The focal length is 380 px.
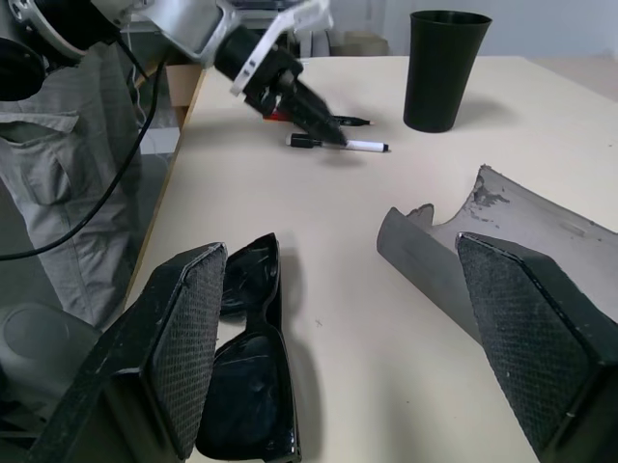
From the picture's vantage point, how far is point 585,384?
0.189 ft

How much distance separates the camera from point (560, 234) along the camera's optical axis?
9.55 inches

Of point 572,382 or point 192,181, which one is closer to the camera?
point 572,382

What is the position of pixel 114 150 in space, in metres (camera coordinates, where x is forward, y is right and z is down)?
(0.839, -0.421, -0.179)

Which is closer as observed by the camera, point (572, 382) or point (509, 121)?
point (572, 382)

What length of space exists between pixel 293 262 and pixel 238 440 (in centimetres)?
12.4

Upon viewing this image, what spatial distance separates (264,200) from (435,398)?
201 millimetres

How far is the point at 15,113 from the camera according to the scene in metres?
0.637

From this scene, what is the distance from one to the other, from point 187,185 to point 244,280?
0.503ft

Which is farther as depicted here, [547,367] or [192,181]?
[192,181]

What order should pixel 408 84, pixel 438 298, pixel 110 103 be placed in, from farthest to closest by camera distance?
1. pixel 110 103
2. pixel 408 84
3. pixel 438 298

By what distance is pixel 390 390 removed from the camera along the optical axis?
0.627 ft

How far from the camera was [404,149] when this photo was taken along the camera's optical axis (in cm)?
39.9

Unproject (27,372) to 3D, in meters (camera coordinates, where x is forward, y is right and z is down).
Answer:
(0.340, -0.250, 0.129)

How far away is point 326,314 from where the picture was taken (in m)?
0.228

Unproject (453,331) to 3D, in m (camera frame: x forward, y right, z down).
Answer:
(0.217, 0.086, 0.058)

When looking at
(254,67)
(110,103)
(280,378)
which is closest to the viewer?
(280,378)

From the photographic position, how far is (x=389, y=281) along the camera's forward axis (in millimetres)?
249

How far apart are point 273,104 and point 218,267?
0.284m

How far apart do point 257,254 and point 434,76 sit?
0.928 feet

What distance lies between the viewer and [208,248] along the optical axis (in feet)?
0.290

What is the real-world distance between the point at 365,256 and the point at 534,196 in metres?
0.121

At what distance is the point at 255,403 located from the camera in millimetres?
169
